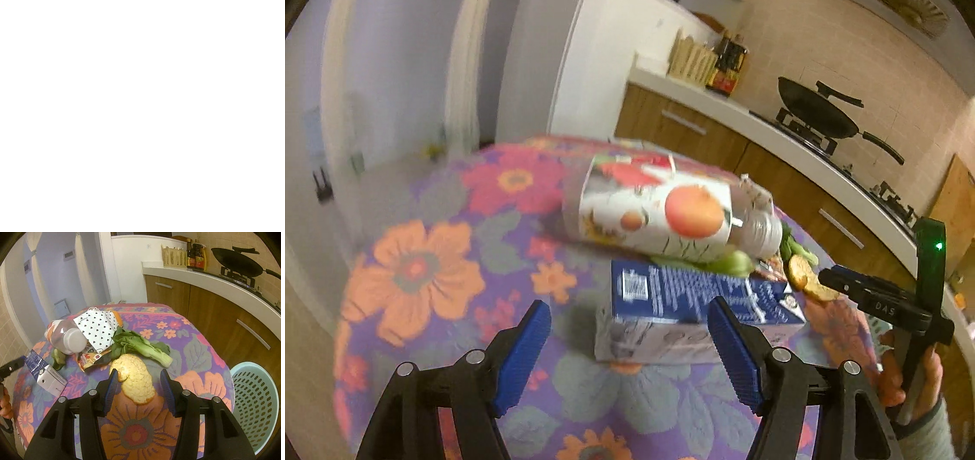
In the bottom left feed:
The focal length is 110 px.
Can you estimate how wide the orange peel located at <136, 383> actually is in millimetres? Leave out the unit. 43
